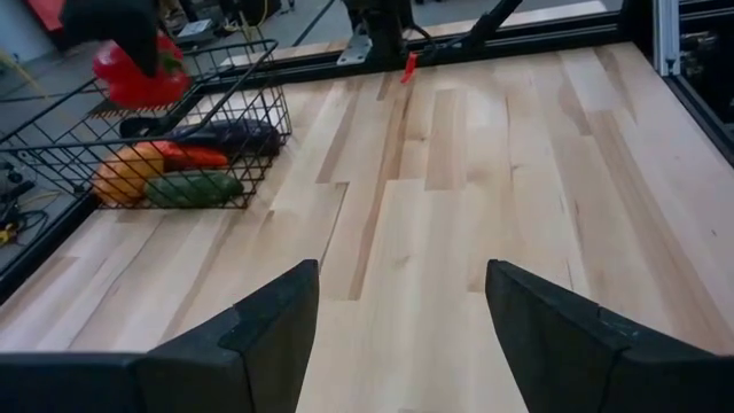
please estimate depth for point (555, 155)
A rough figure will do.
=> 39cm
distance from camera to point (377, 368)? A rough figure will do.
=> 27cm
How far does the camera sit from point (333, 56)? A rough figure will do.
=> 68cm
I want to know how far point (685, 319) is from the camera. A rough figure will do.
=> 25cm
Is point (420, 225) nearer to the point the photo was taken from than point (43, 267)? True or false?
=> true
